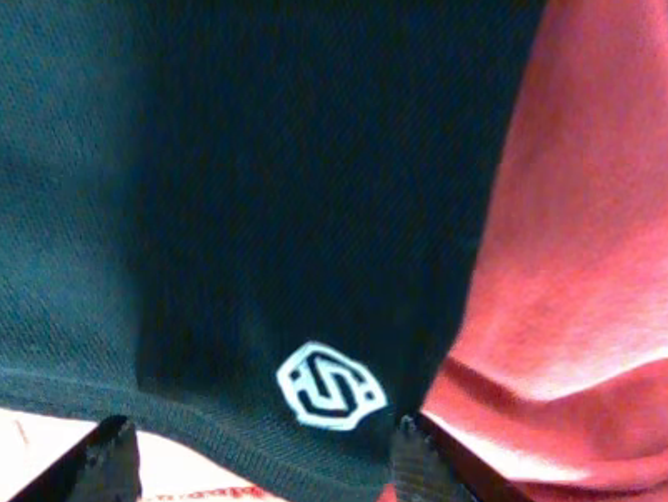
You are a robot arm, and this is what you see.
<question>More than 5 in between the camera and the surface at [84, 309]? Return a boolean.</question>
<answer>False</answer>
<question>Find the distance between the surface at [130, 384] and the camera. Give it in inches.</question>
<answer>3.8 in</answer>
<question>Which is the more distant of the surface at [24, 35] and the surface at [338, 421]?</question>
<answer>The surface at [338, 421]</answer>
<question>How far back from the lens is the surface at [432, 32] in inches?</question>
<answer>3.0 in</answer>
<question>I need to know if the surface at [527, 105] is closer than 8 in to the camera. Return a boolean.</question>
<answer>True</answer>
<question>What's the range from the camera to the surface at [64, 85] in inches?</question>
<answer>3.1 in</answer>
